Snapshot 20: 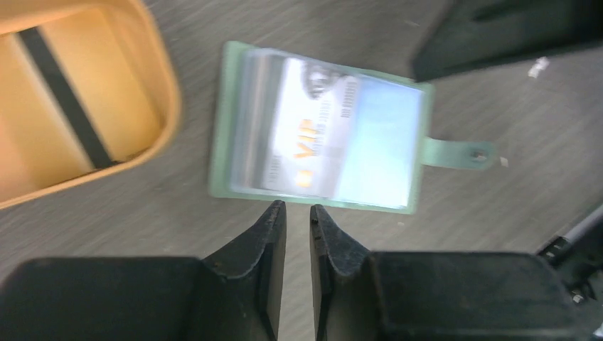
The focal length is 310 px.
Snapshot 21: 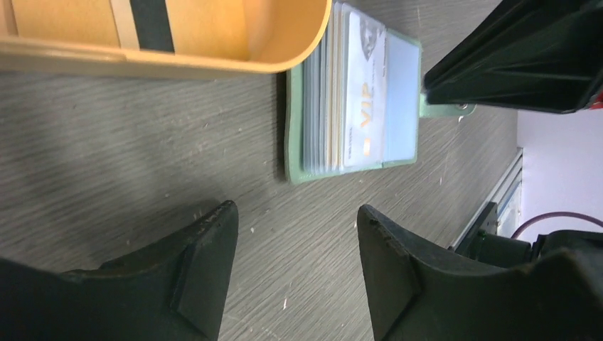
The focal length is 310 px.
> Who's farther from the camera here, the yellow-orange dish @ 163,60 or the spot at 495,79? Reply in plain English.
The spot at 495,79 is more distant.
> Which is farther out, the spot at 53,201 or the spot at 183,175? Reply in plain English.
The spot at 183,175 is further away.
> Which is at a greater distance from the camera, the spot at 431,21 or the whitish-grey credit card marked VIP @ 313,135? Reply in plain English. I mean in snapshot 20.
The spot at 431,21, by depth.
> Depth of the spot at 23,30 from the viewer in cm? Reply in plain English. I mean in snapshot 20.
Close to 17.2 cm.
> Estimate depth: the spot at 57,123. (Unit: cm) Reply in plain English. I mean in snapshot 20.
I'd say 18.0 cm.
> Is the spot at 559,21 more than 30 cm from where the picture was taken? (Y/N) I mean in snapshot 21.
N.
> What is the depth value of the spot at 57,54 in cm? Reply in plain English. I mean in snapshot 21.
Approximately 6.9 cm.
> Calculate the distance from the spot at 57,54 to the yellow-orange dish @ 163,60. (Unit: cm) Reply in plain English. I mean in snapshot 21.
Best guess: 2.3 cm.
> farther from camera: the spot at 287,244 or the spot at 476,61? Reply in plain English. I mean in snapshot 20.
It would be the spot at 287,244.
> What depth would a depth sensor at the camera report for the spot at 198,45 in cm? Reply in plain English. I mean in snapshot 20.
Its depth is about 20.2 cm.
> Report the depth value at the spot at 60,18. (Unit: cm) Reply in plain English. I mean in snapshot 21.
9.4 cm, roughly.
